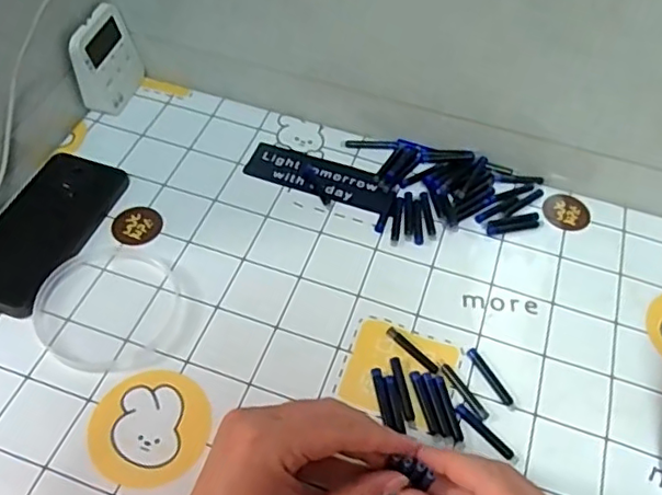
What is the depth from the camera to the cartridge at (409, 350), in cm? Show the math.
Edge pixels: (388, 328), (437, 373)
Physical span across the view ≈ 4.8 cm
Span in the image = sqrt((437 - 388)^2 + (373 - 328)^2) = 67 px
Focal length ≈ 640 px
Distance = focal length * physical span / span in the image = 640 * 4.8 / 67 = 45.9 cm
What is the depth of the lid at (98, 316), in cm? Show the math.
Edge pixels: (32, 310), (182, 310)
Physical span across the view ≈ 11.1 cm
Span in the image = 182 - 32 = 150 px
Distance = focal length * physical span / span in the image = 640 * 11.1 / 150 = 47.4 cm
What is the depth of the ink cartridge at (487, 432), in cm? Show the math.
Edge pixels: (456, 406), (514, 459)
Physical span across the view ≈ 5.3 cm
Span in the image = sqrt((514 - 456)^2 + (459 - 406)^2) = 79 px
Distance = focal length * physical span / span in the image = 640 * 5.3 / 79 = 42.9 cm
